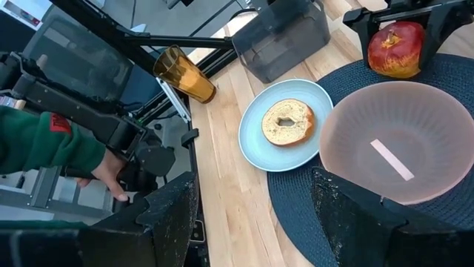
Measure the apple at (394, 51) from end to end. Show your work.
Physical span ≈ 7.7 cm
Edges: (391, 76), (399, 21)
Span in the image = √((399 − 391)² + (76 − 21)²) = 56 px
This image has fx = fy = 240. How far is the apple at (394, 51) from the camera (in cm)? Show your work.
Distance = focal length × physical span ÷ span in the image = 240 × 7.7 ÷ 56 = 33.0 cm
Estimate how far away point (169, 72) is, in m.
0.588
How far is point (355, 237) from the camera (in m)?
0.074
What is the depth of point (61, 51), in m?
1.617
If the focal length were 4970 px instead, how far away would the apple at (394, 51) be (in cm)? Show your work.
Distance = focal length × physical span ÷ span in the image = 4970 × 7.7 ÷ 56 = 683.4 cm
